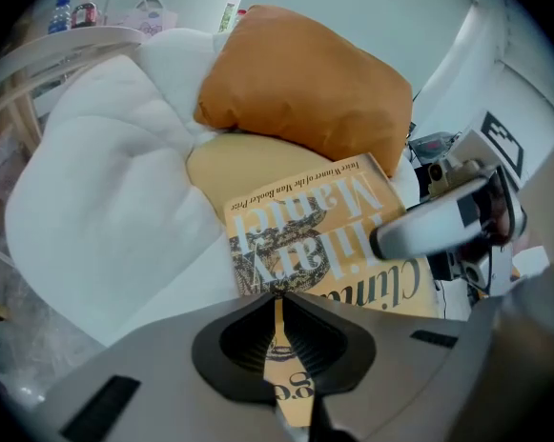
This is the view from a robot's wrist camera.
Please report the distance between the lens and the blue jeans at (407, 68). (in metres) blue jeans not visible
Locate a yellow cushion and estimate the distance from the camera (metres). (237, 170), 0.203 m
